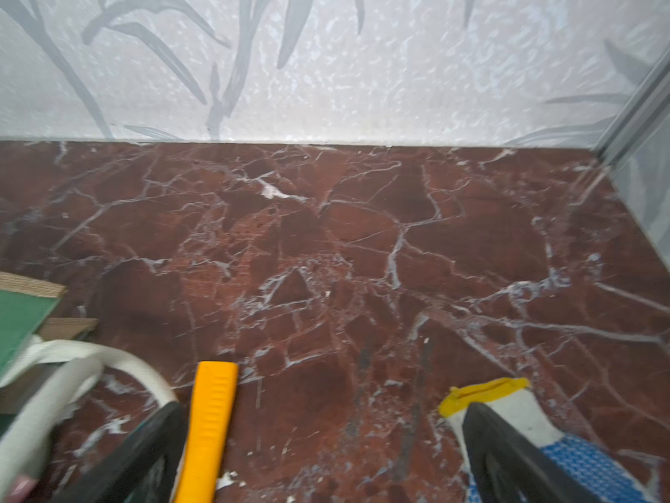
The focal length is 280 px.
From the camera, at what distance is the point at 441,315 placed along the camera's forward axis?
0.279 m

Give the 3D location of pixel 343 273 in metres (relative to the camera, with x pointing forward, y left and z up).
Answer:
(0.308, -0.008, -0.022)

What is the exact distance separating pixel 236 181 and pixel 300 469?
12.90 inches

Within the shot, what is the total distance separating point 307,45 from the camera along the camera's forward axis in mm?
375

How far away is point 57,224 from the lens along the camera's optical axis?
0.358 m

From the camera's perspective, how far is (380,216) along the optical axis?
1.152 feet

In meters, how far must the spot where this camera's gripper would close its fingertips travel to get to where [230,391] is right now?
0.166

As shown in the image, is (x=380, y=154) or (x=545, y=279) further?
(x=380, y=154)

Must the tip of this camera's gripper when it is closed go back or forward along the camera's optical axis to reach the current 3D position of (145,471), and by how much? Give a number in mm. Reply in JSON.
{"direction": "back", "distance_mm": 23}

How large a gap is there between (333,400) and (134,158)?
451 millimetres

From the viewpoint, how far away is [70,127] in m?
0.488

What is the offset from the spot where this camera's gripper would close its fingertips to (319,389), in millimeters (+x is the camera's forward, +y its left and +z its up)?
(148, 10, -60)

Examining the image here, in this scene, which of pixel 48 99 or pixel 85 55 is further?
pixel 48 99

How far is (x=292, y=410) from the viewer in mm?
234

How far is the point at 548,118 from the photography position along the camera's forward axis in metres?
0.421

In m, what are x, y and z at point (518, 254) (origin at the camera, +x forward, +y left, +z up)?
(0.317, -0.199, -0.003)

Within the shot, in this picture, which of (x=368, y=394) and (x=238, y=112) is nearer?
(x=368, y=394)

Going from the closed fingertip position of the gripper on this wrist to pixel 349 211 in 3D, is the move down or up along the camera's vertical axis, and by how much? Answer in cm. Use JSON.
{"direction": "up", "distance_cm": 9.8}

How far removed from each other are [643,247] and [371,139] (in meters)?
0.350

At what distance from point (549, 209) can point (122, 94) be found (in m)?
0.633

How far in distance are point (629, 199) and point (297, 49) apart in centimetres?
50.1

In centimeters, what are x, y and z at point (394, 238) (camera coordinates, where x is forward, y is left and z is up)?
(33.3, -6.9, 1.4)

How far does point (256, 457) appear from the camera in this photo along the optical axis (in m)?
0.216

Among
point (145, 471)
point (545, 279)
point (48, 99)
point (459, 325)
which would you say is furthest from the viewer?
point (48, 99)

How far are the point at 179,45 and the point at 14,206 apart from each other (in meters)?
0.316

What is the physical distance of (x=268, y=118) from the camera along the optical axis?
0.452m

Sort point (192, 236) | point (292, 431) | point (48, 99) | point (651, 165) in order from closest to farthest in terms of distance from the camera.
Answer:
point (292, 431) < point (192, 236) < point (651, 165) < point (48, 99)
